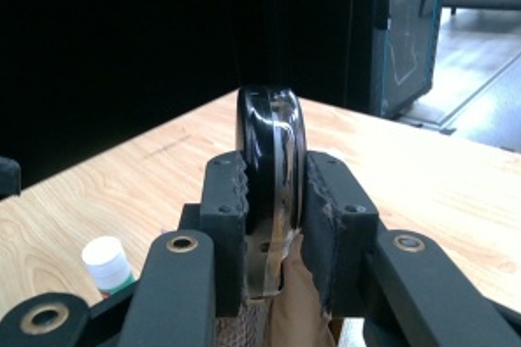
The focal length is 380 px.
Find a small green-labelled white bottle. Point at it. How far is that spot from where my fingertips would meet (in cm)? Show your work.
Where the fingertips would meet: pixel (271, 190), depth ≈ 11.2 cm
Small green-labelled white bottle: pixel (104, 254), depth ≈ 25.3 cm
Forward = object depth - fingertip depth = 25.3 - 11.2 = 14.1 cm
Right of the fingertips ≈ -9.9 cm
Down from the fingertips ≈ 5.4 cm
Distance = √(forward² + right² + down²) = √(14.1² + (-9.9)² + 5.4²) = 18.1 cm
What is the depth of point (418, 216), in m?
0.380
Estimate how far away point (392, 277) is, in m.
0.065
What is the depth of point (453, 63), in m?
2.398
